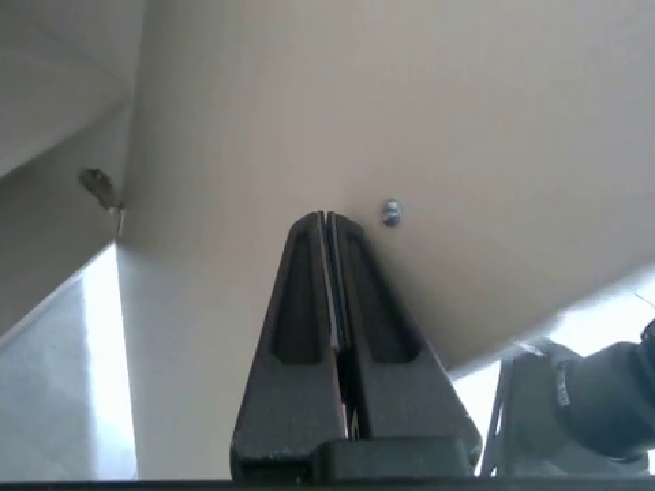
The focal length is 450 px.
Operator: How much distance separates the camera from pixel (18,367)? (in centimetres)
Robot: 61.4
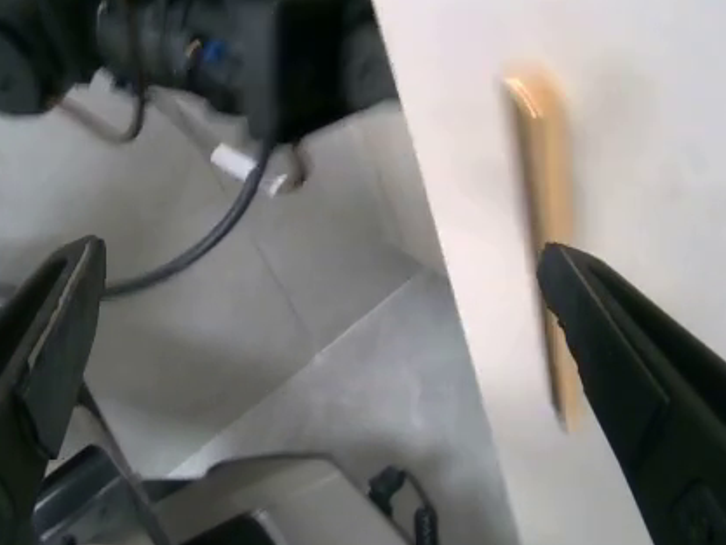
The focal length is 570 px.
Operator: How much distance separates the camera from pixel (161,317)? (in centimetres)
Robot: 82.3
